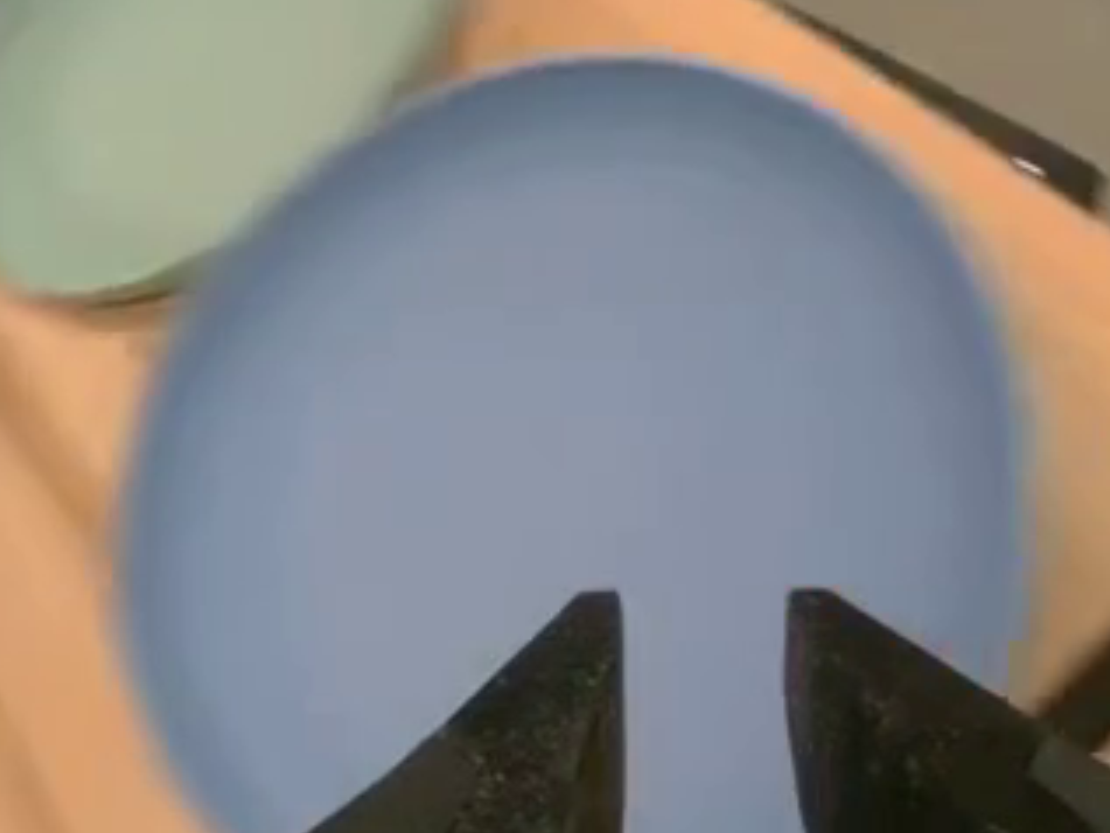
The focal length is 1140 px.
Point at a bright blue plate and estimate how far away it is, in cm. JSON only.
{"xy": [551, 467], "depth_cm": 28.5}
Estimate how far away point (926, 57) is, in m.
1.473
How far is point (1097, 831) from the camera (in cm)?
6.3
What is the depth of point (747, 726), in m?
0.246
